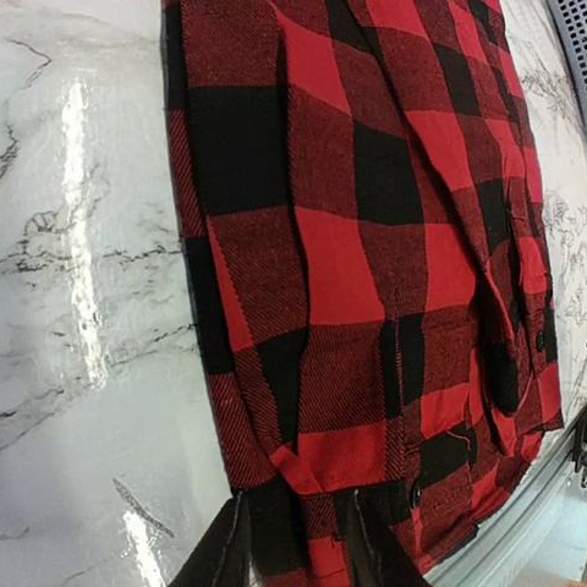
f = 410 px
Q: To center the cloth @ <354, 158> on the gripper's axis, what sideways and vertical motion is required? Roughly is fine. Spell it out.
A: Two centimetres to the right, eight centimetres up.
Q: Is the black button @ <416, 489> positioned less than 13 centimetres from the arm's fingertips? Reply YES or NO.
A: YES.
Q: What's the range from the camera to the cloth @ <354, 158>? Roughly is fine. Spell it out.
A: Fourteen centimetres.
